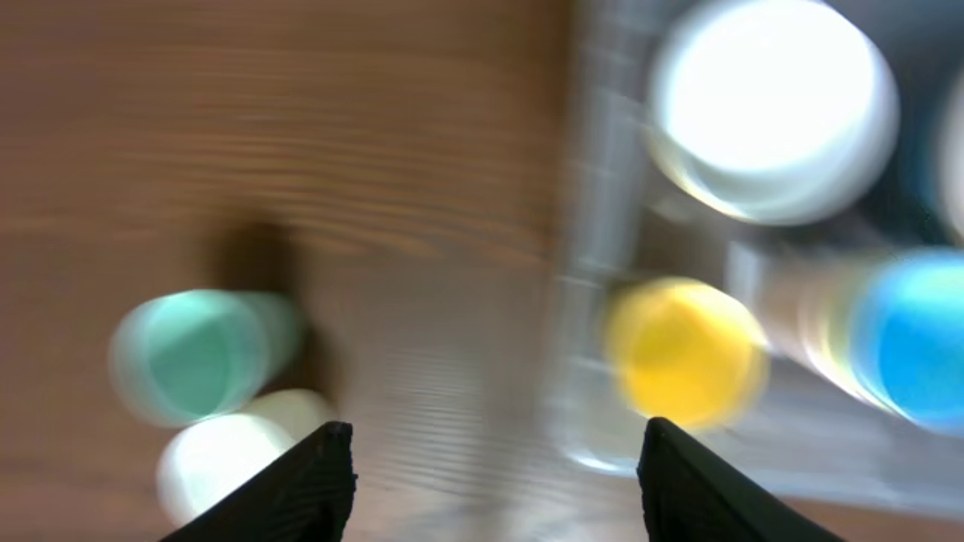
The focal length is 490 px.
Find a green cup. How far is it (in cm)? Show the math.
Location: (205, 341)
Edges: (188, 290), (226, 411)
Size in the image = sqrt((226 - 188)^2 + (411 - 290)^2) = 127 px
Real size: about 7.9 cm
Distance from the camera = focal length * real size / size in the image = 490 * 7.9 / 127 = 30.5 cm
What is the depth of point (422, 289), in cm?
36.7
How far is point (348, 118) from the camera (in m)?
0.363
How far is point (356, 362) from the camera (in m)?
0.372
